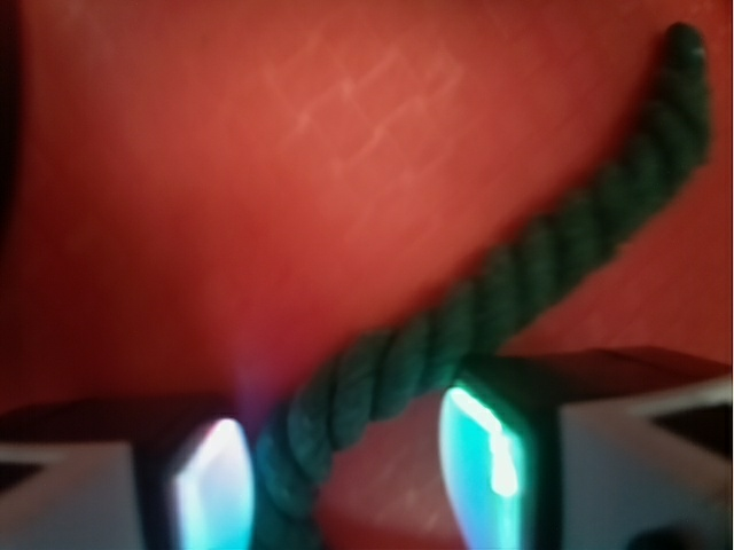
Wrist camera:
### Can you tell how far the point at (653,22) is from the camera?
7.7 cm

### Can you tell how far the point at (582,180) is from the camera?
8.2 cm

### Can you tell how far the point at (715,166) is from the camera?
8.2 cm

### Can you tell how far the point at (588,320) is from the camera?
8.4 cm

